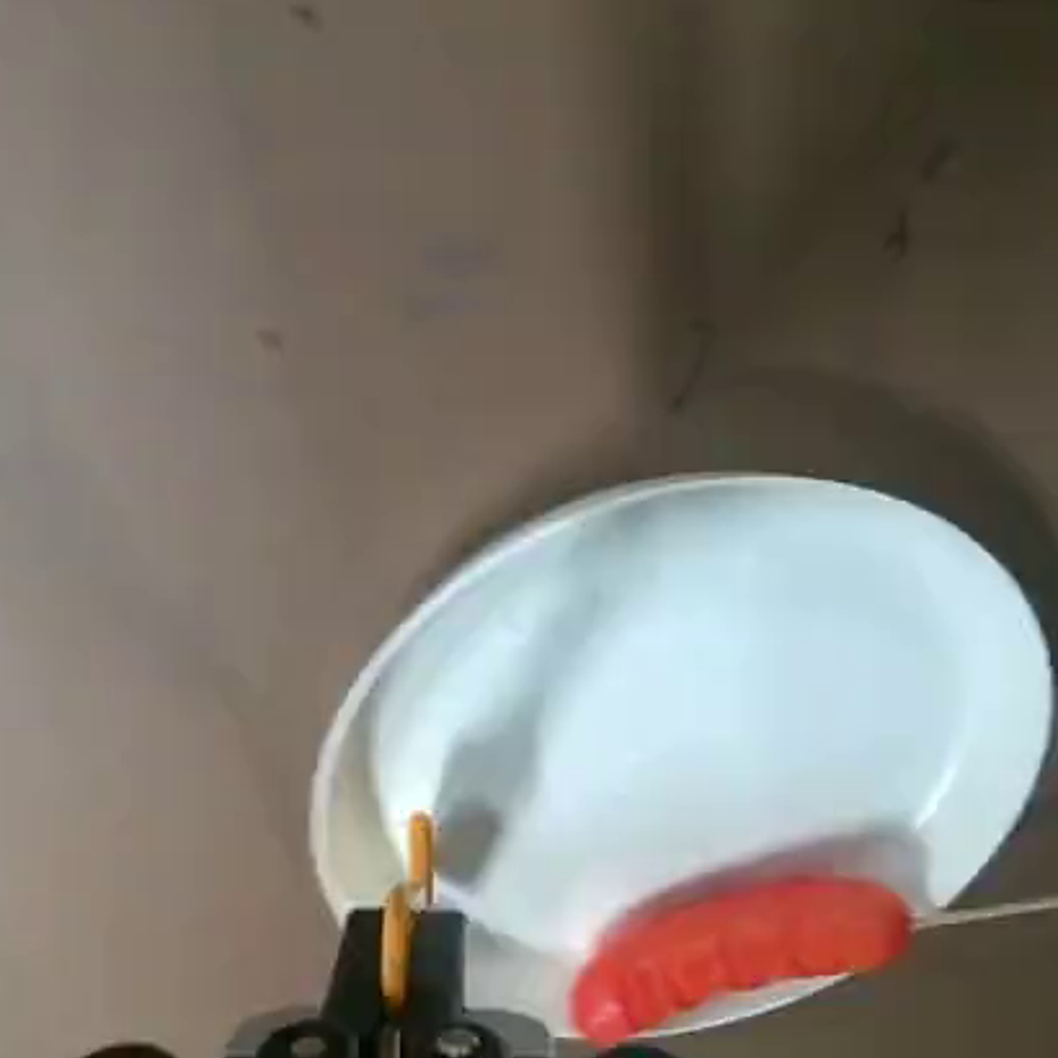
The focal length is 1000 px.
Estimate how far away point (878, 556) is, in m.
0.217
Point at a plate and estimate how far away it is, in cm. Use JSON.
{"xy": [723, 679], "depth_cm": 23.5}
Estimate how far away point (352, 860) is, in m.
0.256
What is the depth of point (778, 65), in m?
0.176
